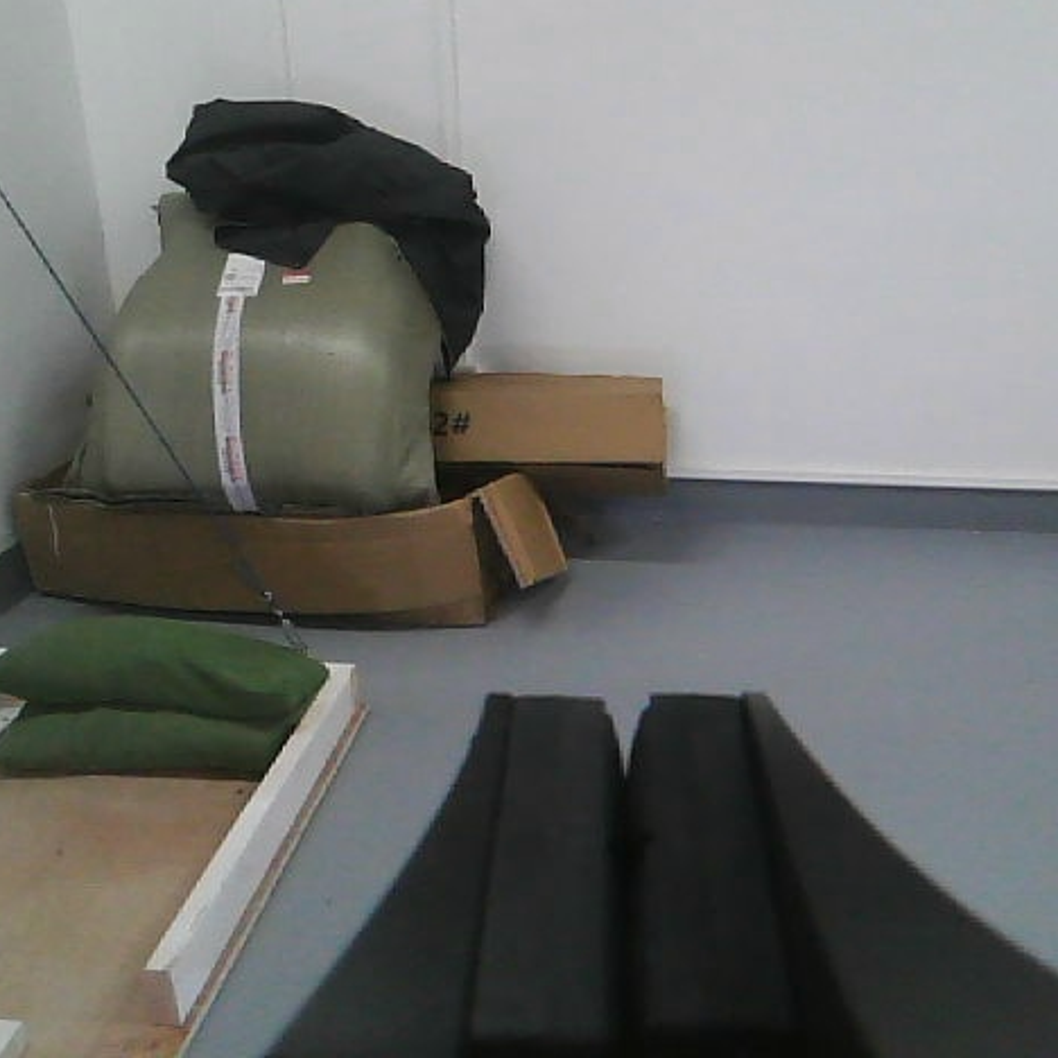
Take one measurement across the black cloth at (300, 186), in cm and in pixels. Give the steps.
True size ≈ 60.0 cm
Opposite edges: (187, 127), (483, 283)
Size in pixels = √((483 − 187)² + (283 − 127)²) = 335 px
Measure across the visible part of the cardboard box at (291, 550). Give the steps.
True size ≈ 97.5 cm
Opposite edges: (25, 550), (561, 550)
Size in pixels = 561 − 25 = 536 px
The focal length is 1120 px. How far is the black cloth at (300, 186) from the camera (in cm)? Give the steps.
Distance from the camera = focal length × true size ÷ size in pixels = 1120 × 60.0 ÷ 335 = 200.6 cm
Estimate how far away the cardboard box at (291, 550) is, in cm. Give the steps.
Distance from the camera = focal length × true size ÷ size in pixels = 1120 × 97.5 ÷ 536 = 203.7 cm
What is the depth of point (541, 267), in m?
2.35
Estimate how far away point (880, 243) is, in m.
2.27
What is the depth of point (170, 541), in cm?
197.9
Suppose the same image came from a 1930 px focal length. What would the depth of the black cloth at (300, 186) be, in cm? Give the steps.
Distance from the camera = focal length × true size ÷ size in pixels = 1930 × 60.0 ÷ 335 = 345.7 cm
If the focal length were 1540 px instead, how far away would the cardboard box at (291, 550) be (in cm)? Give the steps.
Distance from the camera = focal length × true size ÷ size in pixels = 1540 × 97.5 ÷ 536 = 280.1 cm
